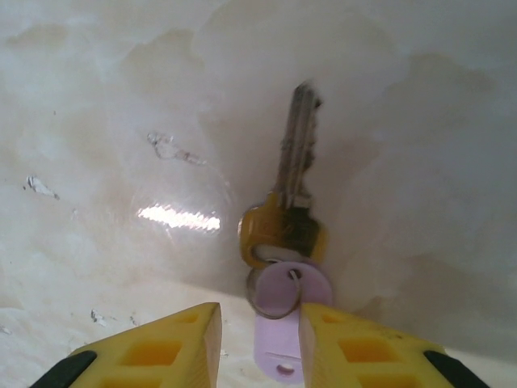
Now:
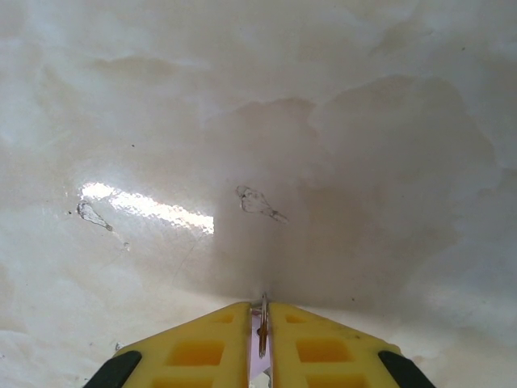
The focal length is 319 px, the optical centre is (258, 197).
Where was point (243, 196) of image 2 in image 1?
[155, 142]
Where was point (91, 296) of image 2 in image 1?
[60, 266]
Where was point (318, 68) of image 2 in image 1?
out of view
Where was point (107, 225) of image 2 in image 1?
[54, 195]
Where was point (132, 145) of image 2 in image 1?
[54, 113]
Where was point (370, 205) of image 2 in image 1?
[274, 128]
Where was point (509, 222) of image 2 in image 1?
[433, 119]
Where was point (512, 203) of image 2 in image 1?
[429, 94]
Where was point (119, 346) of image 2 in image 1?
[94, 314]
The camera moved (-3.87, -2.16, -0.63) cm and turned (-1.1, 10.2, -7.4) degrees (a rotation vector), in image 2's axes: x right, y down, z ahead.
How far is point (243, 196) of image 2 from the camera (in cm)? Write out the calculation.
Same point in image 1: (155, 142)
Lens distortion: small
Corrected for the turn = (155, 142) rotated by (1.1, -10.2, 7.4) degrees = (97, 113)
Shift in x = 97 − 243 = -146 px
Pixels from centre = 97 − 258 = -161 px
Depth = (focal length × move right − pixels from centre × move ahead) / shift = (319 × (-3.87) − (-161) × (-0.63)) / (-146) = (-1234.53 − 101.43) / (-146) = -1335.96 / (-146) = 9.2 cm
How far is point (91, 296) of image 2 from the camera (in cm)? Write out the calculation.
Same point in image 1: (60, 266)
Lens distortion: small
Corrected for the turn = (60, 266) rotated by (1.1, -10.2, 7.4) degrees = (-37, 235)
Shift in x = -37 − 91 = -128 px
Pixels from centre = -37 − 258 = -295 px
Depth = (focal length × move right − pixels from centre × move ahead) / shift = (319 × (-3.87) − (-295) × (-0.63)) / (-128) = (-1234.53 − 185.85) / (-128) = -1420.38 / (-128) = 11.1 cm
